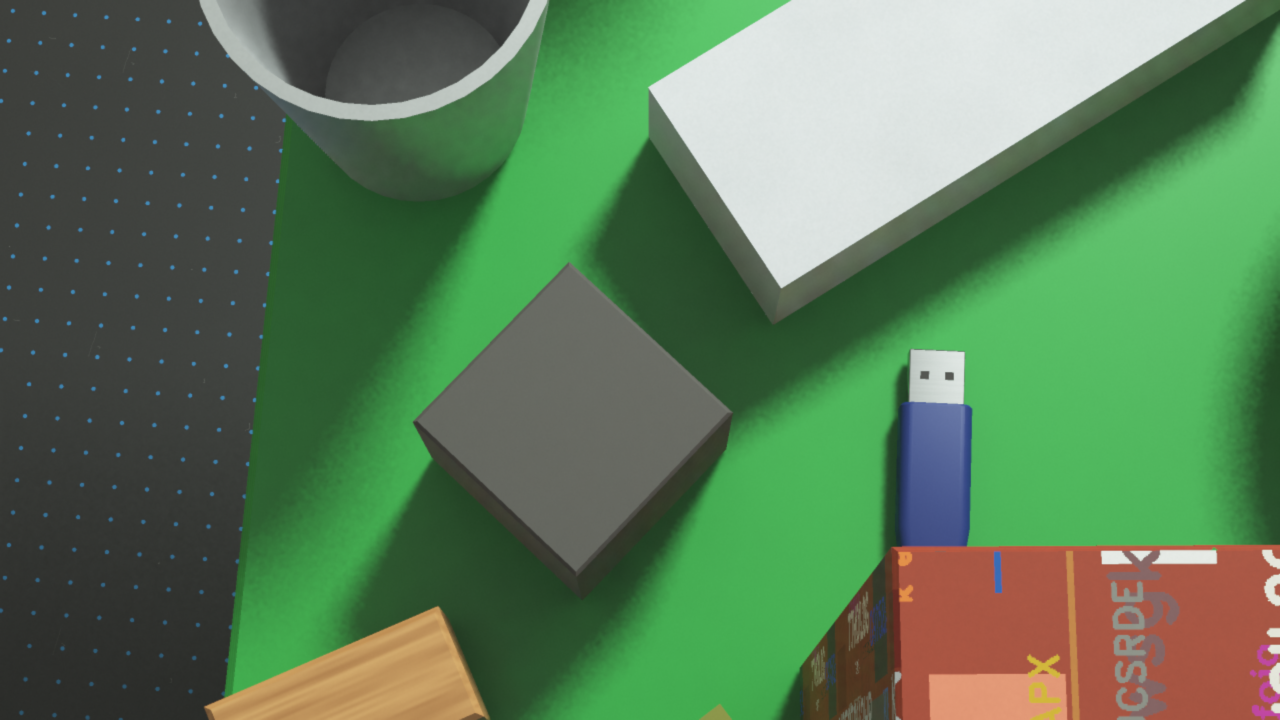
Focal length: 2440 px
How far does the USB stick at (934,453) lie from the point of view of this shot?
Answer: around 518 mm
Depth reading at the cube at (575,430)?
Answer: around 483 mm
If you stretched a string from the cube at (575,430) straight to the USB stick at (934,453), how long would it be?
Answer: around 83 mm
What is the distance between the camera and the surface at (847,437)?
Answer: around 528 mm
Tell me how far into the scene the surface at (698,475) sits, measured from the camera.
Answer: around 521 mm
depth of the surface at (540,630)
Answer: around 520 mm
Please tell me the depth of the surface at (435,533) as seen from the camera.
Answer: around 524 mm
